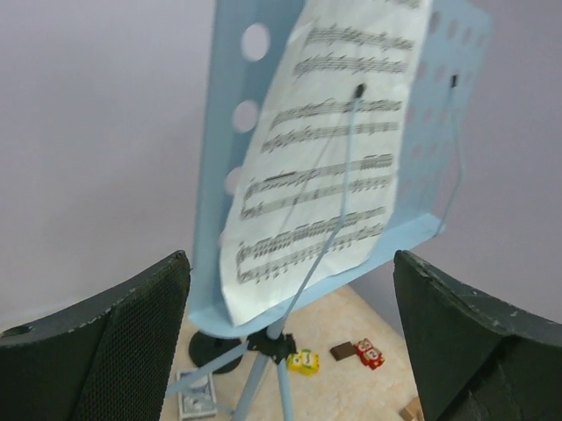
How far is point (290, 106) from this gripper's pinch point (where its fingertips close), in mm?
126

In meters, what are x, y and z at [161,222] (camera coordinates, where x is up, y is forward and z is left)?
(-0.025, 0.817, 0.255)

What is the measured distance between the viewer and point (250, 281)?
0.947ft

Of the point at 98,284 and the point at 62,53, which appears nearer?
the point at 62,53

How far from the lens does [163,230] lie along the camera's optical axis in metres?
0.833

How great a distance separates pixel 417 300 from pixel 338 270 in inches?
9.62

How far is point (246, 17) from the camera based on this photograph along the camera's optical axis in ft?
0.679

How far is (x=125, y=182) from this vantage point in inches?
28.11

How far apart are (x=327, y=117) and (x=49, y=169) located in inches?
20.77

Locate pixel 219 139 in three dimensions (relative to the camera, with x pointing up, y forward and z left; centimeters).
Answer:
(4.3, 22.8, 3.6)

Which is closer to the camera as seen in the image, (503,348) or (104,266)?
(503,348)

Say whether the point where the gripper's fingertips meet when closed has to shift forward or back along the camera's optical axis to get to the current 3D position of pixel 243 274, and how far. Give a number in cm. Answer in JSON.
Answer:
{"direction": "forward", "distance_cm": 13.4}

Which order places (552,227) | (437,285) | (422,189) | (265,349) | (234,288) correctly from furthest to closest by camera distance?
(552,227), (265,349), (422,189), (234,288), (437,285)

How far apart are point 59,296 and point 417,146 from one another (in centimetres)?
72.8

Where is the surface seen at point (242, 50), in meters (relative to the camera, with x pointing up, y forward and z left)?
(0.090, 0.214, 0.021)

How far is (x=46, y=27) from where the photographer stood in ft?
1.724

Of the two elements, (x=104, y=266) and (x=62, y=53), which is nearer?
(x=62, y=53)

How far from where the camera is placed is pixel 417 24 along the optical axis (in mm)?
325

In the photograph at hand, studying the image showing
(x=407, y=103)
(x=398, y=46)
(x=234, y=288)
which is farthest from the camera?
(x=407, y=103)

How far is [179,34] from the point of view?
63.5cm

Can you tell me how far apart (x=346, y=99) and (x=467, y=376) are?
24.6cm

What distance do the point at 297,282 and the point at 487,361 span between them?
25.0 cm

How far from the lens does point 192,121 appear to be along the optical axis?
0.731 meters

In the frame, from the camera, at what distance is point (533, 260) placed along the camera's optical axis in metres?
0.792

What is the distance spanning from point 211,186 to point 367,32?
0.164 m

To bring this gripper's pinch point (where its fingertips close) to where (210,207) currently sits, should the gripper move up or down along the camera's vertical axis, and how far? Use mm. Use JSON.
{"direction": "up", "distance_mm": 21}

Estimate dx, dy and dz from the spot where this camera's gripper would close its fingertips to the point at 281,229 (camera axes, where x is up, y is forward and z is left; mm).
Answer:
(4, 151, 4)
